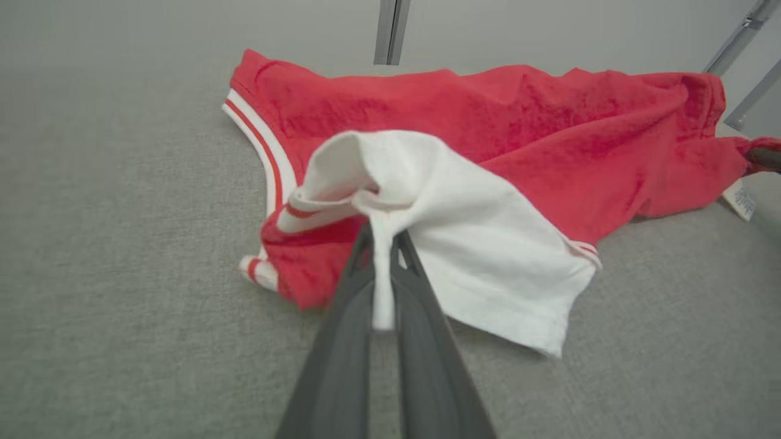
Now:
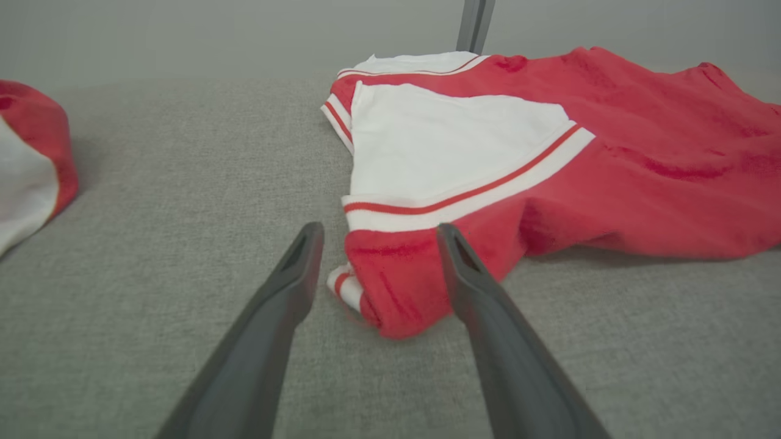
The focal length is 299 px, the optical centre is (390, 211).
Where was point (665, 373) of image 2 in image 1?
hidden
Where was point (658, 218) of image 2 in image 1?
hidden
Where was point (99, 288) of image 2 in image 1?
out of view
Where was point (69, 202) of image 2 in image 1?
out of view
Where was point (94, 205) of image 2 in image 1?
out of view
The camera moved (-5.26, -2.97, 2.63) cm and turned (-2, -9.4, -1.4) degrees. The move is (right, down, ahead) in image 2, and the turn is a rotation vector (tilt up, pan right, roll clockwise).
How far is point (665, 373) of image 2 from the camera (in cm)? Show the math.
Same point in image 1: hidden, so can't triangulate
Estimated depth ~ 11.1 cm
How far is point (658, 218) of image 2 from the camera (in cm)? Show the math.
Same point in image 1: hidden, so can't triangulate
Estimated depth ~ 15.5 cm
